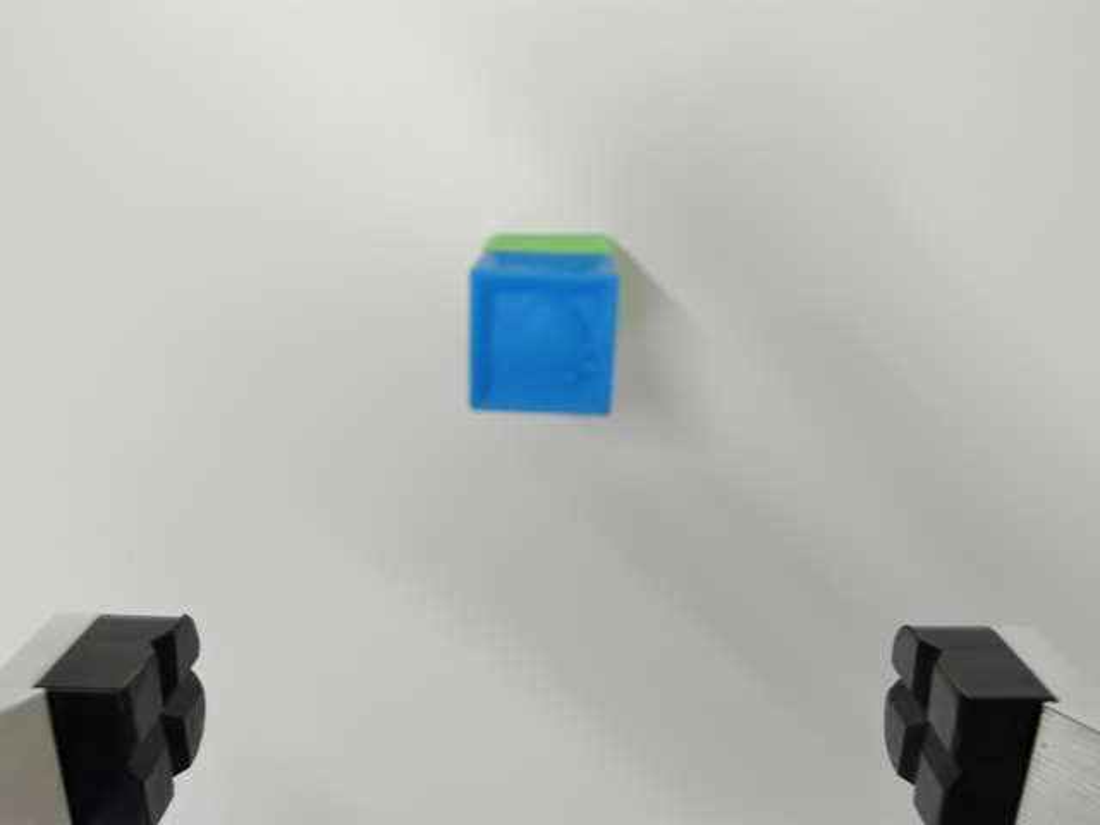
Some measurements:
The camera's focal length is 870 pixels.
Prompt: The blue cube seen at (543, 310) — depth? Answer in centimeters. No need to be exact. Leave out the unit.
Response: 32

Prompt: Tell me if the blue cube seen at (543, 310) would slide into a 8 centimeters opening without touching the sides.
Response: yes

